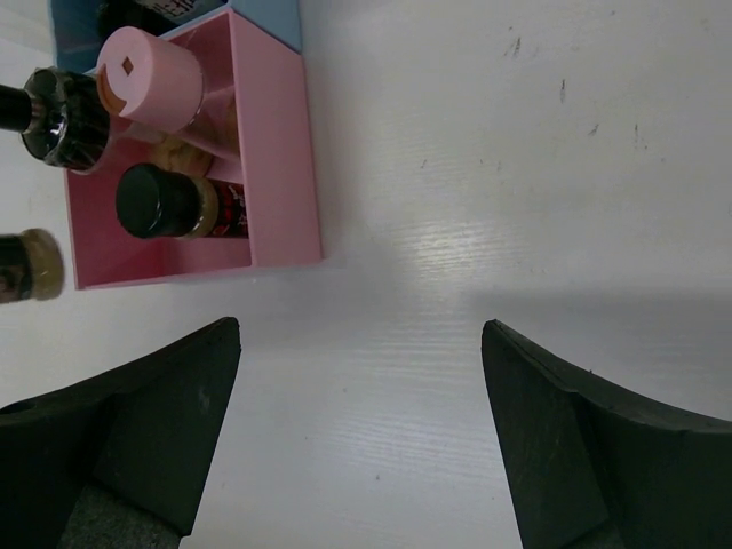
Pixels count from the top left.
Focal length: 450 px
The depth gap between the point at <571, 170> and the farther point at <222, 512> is 124 millimetres.
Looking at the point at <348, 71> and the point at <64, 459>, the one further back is the point at <348, 71>.
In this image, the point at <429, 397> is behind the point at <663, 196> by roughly 60 millimetres.
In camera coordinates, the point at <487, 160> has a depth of 263 millimetres.
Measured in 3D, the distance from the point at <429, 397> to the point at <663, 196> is 173 millimetres.
